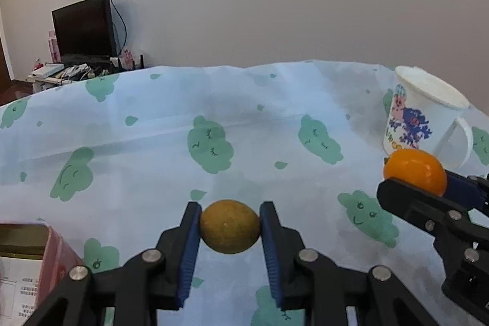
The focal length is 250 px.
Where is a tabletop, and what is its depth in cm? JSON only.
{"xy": [157, 153], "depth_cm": 23.7}
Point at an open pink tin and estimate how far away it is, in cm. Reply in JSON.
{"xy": [53, 258], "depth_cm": 10.2}
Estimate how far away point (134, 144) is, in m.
0.24
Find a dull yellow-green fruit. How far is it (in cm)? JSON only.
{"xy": [230, 226], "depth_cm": 10.0}
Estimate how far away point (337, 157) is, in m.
0.24
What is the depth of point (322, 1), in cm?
91.8
